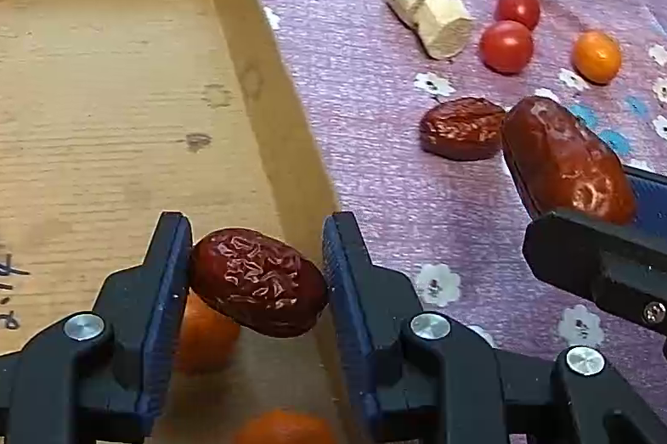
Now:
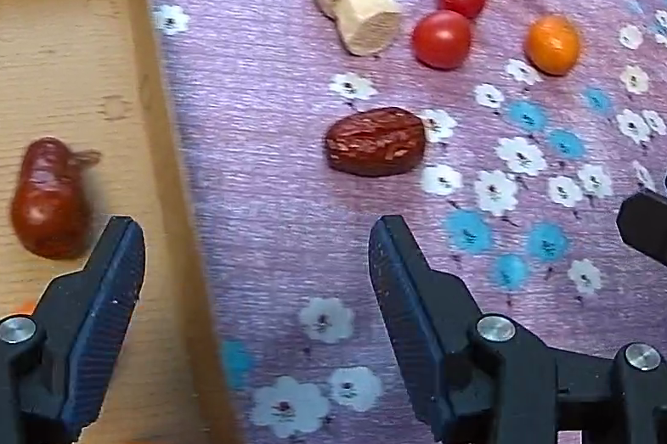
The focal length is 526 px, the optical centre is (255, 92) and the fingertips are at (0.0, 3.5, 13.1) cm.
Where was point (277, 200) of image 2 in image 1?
[381, 179]
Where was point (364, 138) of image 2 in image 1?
[459, 121]
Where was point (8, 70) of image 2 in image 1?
[100, 56]
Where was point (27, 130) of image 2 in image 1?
[128, 111]
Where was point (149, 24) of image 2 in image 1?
[259, 13]
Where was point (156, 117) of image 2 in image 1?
[268, 103]
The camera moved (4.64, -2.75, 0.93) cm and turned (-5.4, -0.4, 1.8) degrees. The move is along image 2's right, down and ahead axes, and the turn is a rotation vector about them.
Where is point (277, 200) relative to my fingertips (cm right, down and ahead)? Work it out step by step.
Same point in image 1: (381, 179)
Lens distortion: small
Without the rotation = (381, 179) rotated by (5.4, 0.4, -1.8) degrees = (385, 125)
Shift in x = 385 - 277 = 108 px
Pixels from centre = 385 - 255 = 130 px
Depth = (focal length * move right - pixels from centre * move ahead) / shift = (526 * 4.64 - 130 * 0.93) / 108 = (2440.64 - 120.9) / 108 = 2319.74 / 108 = 21.5 cm
Right of the camera = (x - centre x) * depth / focal length = (277 - 255) * 21.5 / 526 = 0.9 cm
Down from the camera = (y - centre y) * depth / focal length = (200 - 92) * 21.5 / 526 = 4.4 cm
From the fingertips = (right, down, depth) - fingertips = (0.9, 4.4, 21.5) - (0.0, 3.5, 13.1) = (0.9, 0.9, 8.4) cm
Between the fingers? no
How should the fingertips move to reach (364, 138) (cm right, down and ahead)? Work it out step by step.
Same point in image 1: (459, 121)
Lens distortion: too large to triangulate
Depth ~ 20.7 cm
Right of the camera = (x - centre x) * depth / focal length = (364 - 255) * 20.7 / 526 = 4.3 cm
Down from the camera = (y - centre y) * depth / focal length = (138 - 92) * 20.7 / 526 = 1.8 cm
From the fingertips = (right, down, depth) - fingertips = (4.3, 1.8, 20.7) - (0.0, 3.5, 13.1) = (4.3, -1.7, 7.6) cm
Between the fingers? no
